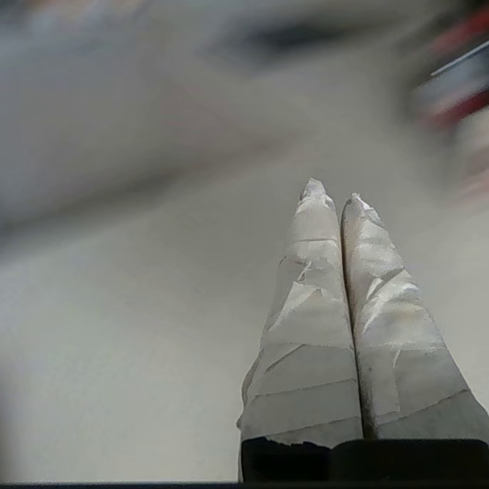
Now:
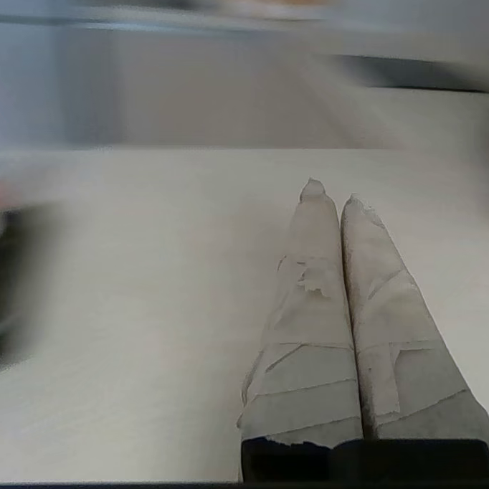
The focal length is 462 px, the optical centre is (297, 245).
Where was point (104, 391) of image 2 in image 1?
out of view
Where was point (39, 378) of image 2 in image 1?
out of view
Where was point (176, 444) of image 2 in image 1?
out of view
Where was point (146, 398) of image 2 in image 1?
out of view
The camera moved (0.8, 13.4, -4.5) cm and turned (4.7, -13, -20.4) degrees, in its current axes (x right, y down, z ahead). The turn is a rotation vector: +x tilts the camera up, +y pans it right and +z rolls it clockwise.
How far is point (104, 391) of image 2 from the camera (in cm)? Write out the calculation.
Same point in image 1: out of view, so can't triangulate
Depth ≈ 36.9 cm
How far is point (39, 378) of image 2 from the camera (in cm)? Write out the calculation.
Same point in image 1: out of view, so can't triangulate
Depth ≈ 36.9 cm
